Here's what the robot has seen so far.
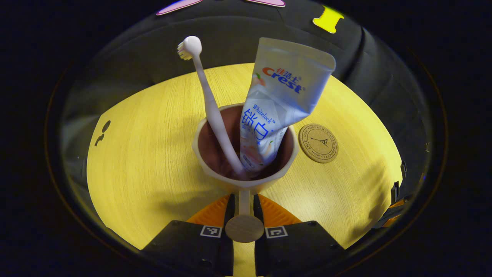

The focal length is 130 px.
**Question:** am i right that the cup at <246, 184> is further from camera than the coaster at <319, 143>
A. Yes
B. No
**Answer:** B

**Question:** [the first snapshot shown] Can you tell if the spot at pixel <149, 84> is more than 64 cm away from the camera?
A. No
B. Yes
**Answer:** A

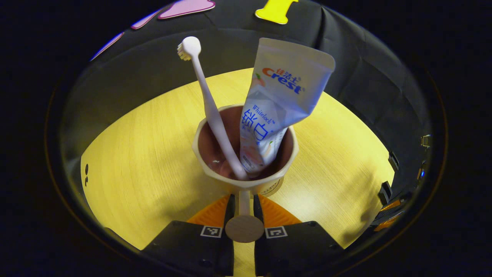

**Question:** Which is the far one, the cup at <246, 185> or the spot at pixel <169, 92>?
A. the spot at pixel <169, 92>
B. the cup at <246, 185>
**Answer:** A

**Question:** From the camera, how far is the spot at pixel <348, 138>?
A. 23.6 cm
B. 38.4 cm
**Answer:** A

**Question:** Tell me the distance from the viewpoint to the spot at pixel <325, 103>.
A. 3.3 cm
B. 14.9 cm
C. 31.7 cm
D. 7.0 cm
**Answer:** C

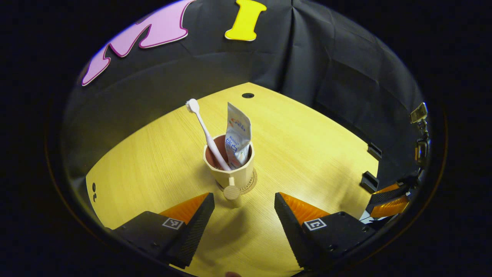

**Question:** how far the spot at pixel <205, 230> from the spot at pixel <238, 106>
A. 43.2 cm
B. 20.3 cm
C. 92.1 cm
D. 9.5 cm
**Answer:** A

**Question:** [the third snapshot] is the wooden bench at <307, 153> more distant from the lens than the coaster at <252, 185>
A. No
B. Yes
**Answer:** B

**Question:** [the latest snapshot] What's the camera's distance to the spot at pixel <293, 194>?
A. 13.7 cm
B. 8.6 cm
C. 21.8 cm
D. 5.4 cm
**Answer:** C

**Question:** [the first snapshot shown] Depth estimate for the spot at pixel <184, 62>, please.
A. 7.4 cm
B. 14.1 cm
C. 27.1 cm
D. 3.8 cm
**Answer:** C

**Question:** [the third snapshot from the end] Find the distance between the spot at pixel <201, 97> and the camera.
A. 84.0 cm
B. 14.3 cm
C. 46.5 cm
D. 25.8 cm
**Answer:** D

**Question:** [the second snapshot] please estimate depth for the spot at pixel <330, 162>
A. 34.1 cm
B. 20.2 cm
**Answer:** B

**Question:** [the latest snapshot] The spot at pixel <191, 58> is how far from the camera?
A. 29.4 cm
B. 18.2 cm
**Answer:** A

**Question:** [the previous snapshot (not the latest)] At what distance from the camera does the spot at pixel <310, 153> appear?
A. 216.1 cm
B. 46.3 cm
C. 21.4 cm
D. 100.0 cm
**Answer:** C

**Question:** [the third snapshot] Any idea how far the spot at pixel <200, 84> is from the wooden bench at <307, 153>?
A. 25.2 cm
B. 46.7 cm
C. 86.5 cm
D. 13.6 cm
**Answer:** B

